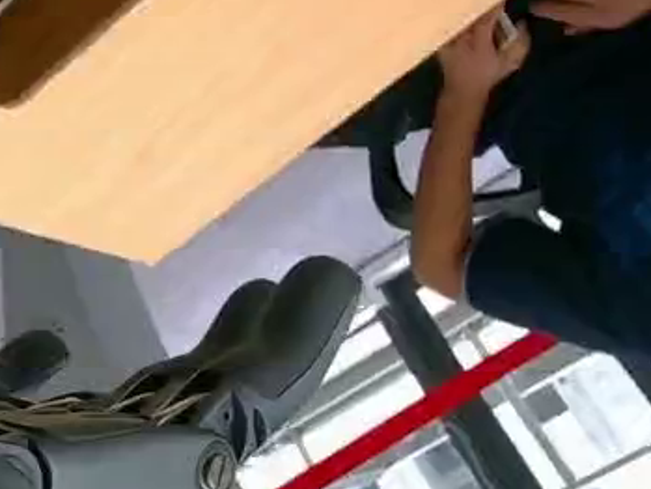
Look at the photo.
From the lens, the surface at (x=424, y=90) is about 93.1 cm away.
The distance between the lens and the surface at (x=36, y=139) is 45.0 cm.
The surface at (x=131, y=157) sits 52.1 cm from the camera.
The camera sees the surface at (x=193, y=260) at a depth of 252.5 cm.
